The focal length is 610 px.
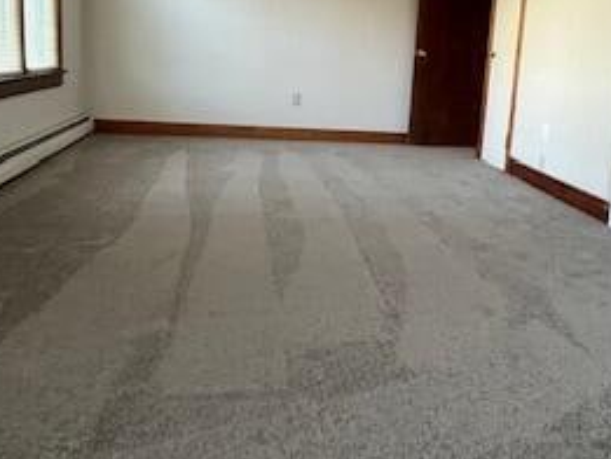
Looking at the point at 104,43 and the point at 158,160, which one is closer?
the point at 158,160

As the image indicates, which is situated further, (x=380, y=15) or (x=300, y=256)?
(x=380, y=15)

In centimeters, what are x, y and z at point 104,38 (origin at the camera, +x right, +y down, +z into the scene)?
(-173, -175, 568)

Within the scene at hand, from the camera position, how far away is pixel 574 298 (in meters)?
2.30

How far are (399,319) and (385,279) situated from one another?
0.37 meters

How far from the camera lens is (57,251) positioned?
275 centimetres

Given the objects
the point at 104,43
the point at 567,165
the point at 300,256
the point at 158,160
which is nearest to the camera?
the point at 300,256

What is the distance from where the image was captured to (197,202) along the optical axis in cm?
358

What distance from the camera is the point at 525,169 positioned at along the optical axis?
4416 millimetres

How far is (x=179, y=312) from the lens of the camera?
2180 millimetres

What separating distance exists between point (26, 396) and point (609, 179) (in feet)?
10.1

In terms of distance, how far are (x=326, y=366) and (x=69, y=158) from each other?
11.4ft

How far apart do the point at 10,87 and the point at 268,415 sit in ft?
10.3

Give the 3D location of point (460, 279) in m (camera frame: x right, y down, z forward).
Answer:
(0.66, 0.20, 2.48)

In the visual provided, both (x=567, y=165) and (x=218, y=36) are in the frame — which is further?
(x=218, y=36)

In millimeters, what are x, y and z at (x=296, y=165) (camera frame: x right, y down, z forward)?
(-30, -524, 4751)

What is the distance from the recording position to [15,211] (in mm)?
3317

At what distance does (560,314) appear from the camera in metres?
2.15

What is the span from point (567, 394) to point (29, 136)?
3.87 metres

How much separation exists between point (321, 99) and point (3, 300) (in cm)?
412

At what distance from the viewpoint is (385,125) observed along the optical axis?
605 cm

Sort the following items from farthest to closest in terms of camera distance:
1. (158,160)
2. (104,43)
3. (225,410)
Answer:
(104,43), (158,160), (225,410)

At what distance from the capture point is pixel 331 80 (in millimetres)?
5881
